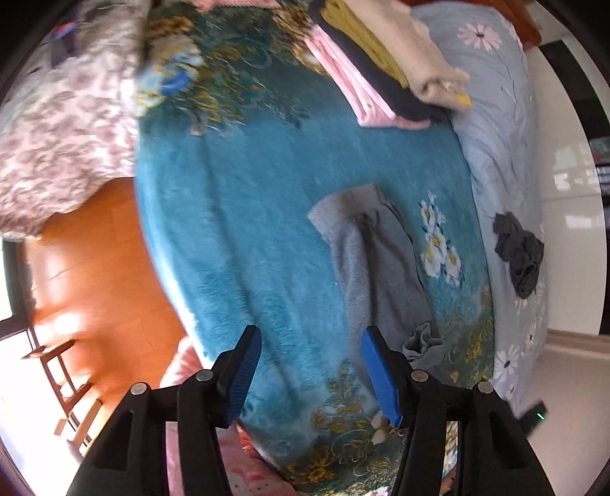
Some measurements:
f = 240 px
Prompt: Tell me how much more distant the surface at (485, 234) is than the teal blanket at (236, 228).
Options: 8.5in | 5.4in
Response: 8.5in

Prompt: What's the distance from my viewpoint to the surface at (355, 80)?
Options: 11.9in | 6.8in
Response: 11.9in

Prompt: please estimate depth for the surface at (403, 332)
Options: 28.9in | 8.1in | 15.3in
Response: 15.3in

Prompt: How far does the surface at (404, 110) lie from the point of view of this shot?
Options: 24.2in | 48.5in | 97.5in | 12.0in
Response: 12.0in

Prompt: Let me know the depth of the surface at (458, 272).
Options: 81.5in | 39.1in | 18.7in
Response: 18.7in

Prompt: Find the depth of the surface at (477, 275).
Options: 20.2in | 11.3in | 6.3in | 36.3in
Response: 20.2in

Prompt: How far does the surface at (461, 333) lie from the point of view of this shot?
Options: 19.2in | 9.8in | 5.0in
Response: 19.2in

